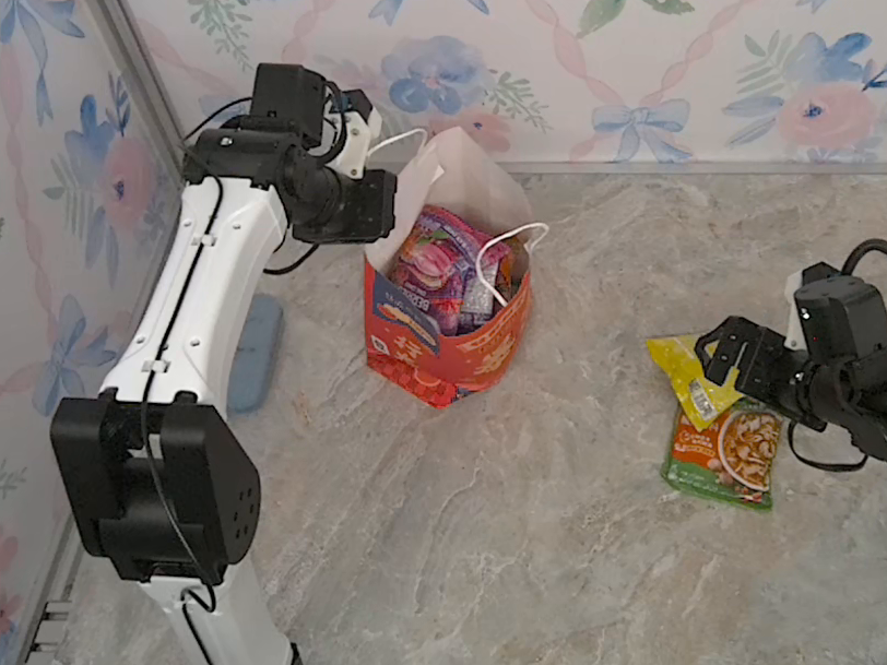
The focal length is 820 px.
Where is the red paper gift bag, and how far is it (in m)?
(448, 296), 0.844 m
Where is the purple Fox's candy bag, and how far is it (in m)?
(453, 270), 0.852 m
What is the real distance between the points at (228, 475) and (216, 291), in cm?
11.7
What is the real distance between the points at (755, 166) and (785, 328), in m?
0.310
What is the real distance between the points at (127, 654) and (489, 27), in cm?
82.5
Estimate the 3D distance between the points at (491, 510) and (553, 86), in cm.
58.8
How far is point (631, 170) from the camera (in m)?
1.253
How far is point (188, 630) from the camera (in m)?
0.558
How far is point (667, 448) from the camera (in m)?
0.947
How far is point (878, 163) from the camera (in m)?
1.273
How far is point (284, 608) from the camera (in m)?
0.833
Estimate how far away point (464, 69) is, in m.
1.137
